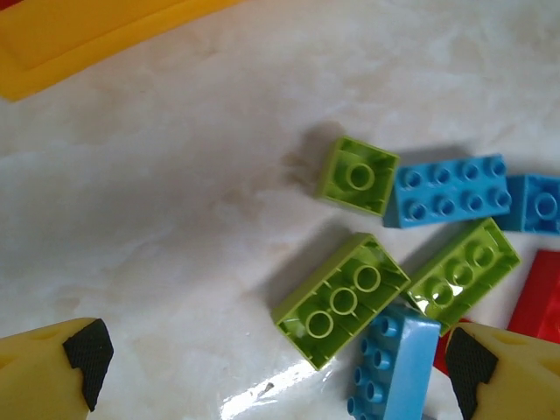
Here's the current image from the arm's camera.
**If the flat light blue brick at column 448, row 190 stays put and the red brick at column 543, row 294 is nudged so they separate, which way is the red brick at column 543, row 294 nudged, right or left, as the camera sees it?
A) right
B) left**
A)

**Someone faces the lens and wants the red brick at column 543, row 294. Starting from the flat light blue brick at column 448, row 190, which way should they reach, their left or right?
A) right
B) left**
B)

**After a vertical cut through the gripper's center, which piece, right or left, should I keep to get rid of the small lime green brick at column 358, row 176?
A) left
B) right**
A)

